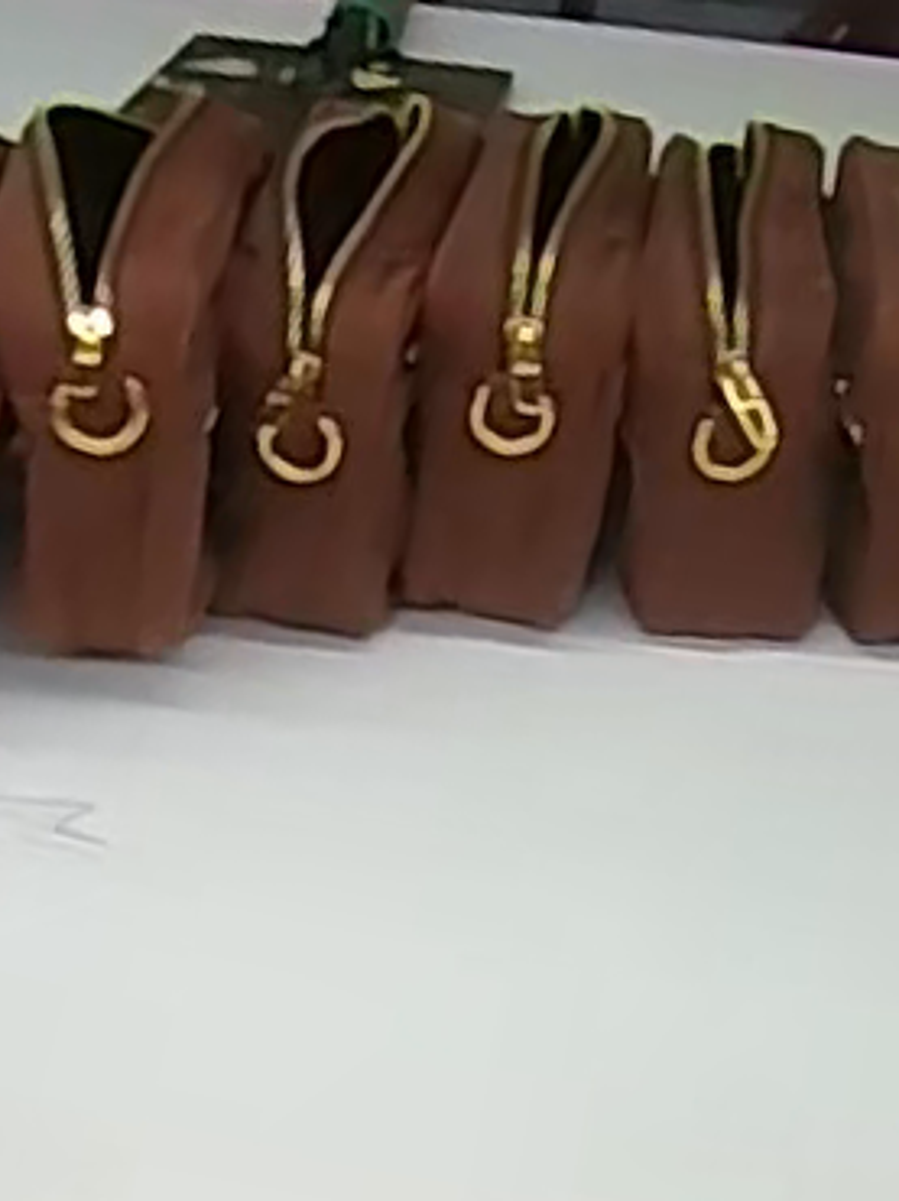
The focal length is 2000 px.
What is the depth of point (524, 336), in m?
0.598
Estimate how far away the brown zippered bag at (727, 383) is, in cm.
66.2
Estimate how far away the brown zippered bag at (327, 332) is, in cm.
63.1
